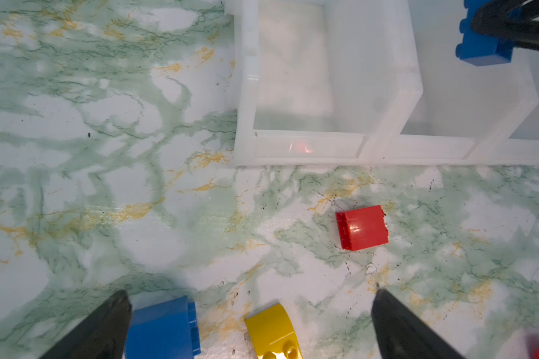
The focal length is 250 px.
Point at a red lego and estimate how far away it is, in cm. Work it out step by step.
Position in the image: (361, 225)
Endpoints: (339, 232), (384, 224)
Size in the image = √((384 − 339)² + (232 − 224)²) = 46 px
Real size ≈ 4.2 cm
Depth = focal length × real size ÷ size in the image = 250 × 4.2 ÷ 46 = 22.8 cm
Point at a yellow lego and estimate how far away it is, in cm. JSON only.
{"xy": [270, 327], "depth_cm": 18.7}
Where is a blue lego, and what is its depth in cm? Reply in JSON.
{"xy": [162, 347], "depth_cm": 15.3}
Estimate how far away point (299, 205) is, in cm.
22.6
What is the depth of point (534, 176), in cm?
30.6
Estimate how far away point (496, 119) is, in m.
0.22
